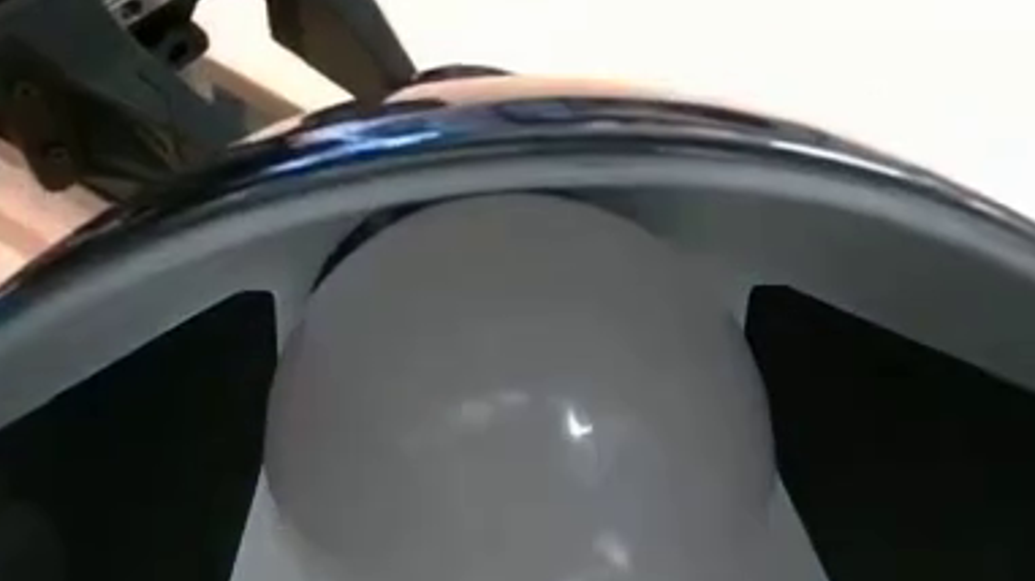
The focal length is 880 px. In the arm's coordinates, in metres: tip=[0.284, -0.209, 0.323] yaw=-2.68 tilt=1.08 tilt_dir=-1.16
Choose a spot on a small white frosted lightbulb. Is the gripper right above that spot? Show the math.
Small white frosted lightbulb: pixel (487, 397)
Going straight down, the gripper lands at: (519, 322)
Error right in the picture ≈ -0.006 m
Error up in the picture ≈ -0.014 m
Picture right, in the arm's axes = (cos(yaw), sin(yaw)) = (cos(-2.68), sin(-2.68)) = (-0.895, -0.445)
Picture up, in the arm's axes = (-sin(yaw), cos(yaw)) = (0.445, -0.895)
Move = error right * picture right + error up * picture up = -0.006 * (-0.895, -0.445) + (-0.014) * (0.445, -0.895) = (-0.001, 0.015) m
New position = tip + move = (0.284, -0.209) + (-0.001, 0.015) = (0.283, -0.194) m
Length of the move = sqrt((-0.001)^2 + 0.015^2) = 0.015 m
Lined up (within 0.02 m)? 0.015 < 0.02, so yes
